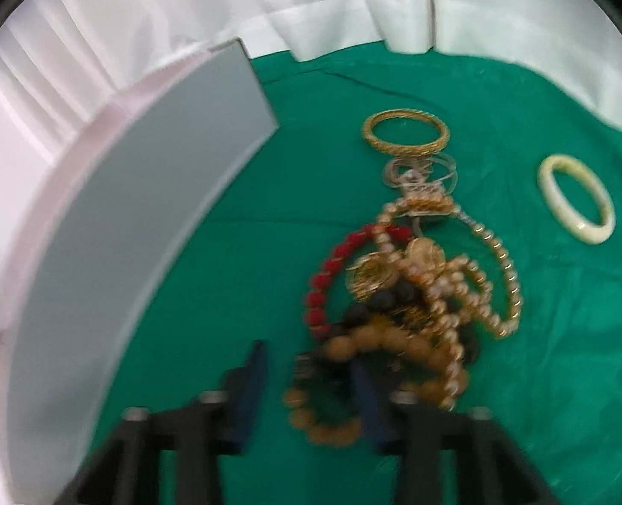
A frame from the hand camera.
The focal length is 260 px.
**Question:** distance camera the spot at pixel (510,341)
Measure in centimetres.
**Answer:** Approximately 10.3 cm.

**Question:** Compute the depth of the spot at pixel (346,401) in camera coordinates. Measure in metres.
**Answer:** Approximately 0.104 m.

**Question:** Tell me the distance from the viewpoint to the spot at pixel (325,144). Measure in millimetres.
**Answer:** Approximately 190 mm.

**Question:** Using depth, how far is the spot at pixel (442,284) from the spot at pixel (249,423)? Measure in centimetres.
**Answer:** Approximately 9.1 cm.

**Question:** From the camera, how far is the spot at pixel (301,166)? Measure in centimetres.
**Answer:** Approximately 18.1 cm.

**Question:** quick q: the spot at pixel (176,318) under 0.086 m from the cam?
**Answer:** No.

